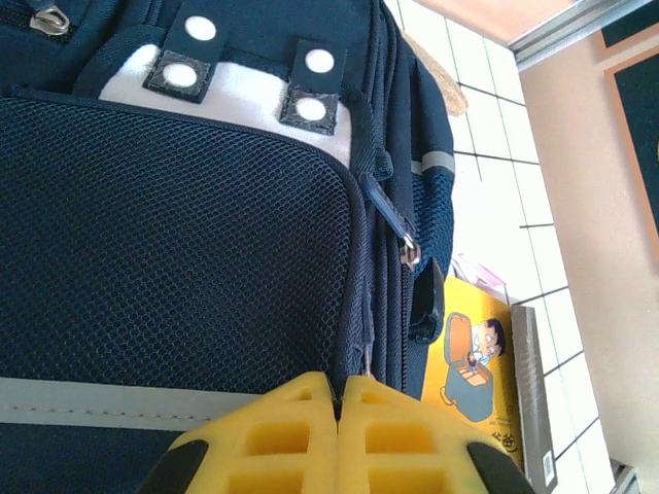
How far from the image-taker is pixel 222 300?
0.398 ft

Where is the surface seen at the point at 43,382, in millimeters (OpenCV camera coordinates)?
(-75, 35, 107)

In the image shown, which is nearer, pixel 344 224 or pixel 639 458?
pixel 344 224

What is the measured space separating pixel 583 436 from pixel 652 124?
474 mm

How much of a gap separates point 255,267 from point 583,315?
0.732m

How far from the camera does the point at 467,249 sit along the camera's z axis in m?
0.403

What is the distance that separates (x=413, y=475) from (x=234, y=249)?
0.088 m

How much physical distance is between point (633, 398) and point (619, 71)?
52.1 centimetres

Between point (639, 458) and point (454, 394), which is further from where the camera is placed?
point (639, 458)

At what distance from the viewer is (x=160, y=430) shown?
10.7 centimetres

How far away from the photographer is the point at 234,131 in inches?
5.73

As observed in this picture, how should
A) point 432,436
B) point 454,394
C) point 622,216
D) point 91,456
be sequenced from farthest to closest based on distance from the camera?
point 622,216, point 454,394, point 91,456, point 432,436

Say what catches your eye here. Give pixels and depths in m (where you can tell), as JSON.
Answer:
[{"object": "mesh pocket", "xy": [185, 226]}, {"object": "yellow book", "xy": [469, 360], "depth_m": 0.395}]

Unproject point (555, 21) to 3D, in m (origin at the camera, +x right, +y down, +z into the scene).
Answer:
(0.376, -0.376, 0.664)

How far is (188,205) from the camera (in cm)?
13.2

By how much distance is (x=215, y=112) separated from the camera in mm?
173

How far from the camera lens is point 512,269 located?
1.745 feet

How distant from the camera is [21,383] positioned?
10.6 cm
